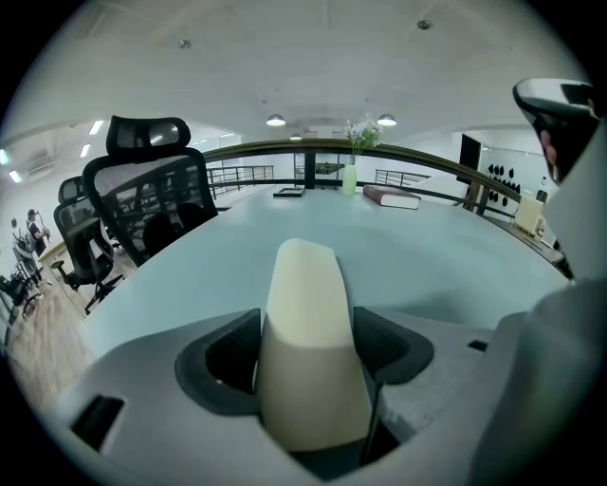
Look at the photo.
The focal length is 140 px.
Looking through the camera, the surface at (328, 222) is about 297mm away.
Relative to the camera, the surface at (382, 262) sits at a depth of 174mm.
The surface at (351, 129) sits 390mm from the camera.
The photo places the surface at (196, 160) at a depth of 500mm.
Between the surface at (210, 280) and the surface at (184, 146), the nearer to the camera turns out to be the surface at (210, 280).
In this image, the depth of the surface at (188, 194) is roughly 480mm.
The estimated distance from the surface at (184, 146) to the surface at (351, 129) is 660mm.
